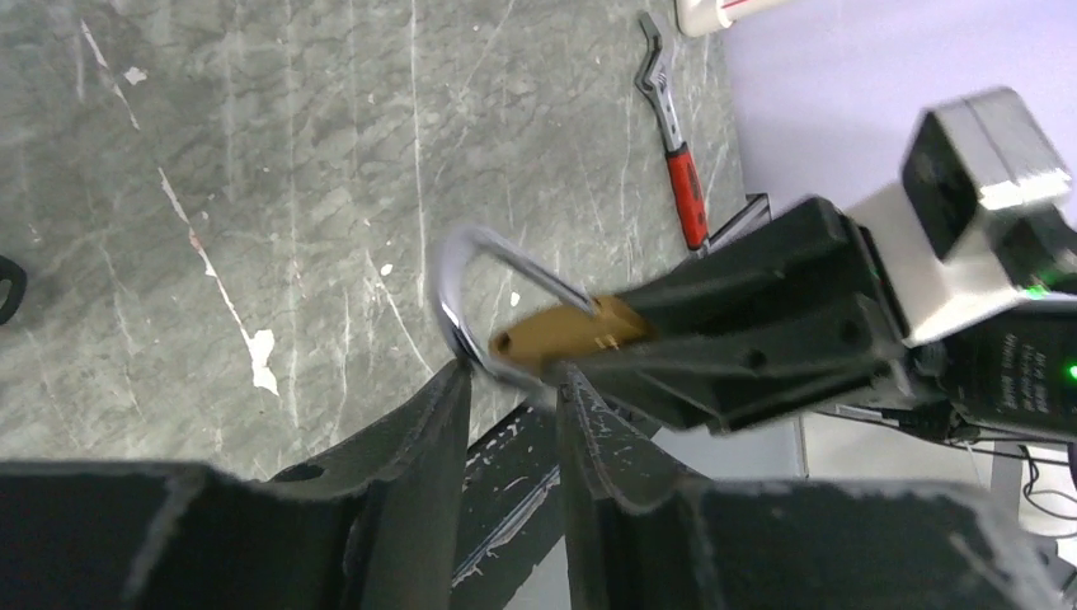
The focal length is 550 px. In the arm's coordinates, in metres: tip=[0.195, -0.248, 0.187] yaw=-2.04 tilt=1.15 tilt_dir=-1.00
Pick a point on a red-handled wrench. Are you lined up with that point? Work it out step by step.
Red-handled wrench: pixel (652, 76)
Where the gripper would land if lowered vertically: (257, 346)
Offset right in the picture ≈ 0.320 m
Offset up in the picture ≈ 0.233 m
Picture right, in the arm's axes = (cos(yaw), sin(yaw)) = (cos(-2.04), sin(-2.04)) = (-0.452, -0.892)
Picture up, in the arm's axes = (-sin(yaw), cos(yaw)) = (0.892, -0.452)
Move = offset right * picture right + offset up * picture up = 0.320 * (-0.452, -0.892) + 0.233 * (0.892, -0.452) = (0.063, -0.391) m
Goal = tip + move = (0.195, -0.248) + (0.063, -0.391) = (0.258, -0.639) m
Distance to move = sqrt(0.063^2 + (-0.391)^2) = 0.396 m
Lined up (within 0.02 m)? 0.396 >= 0.02, so no
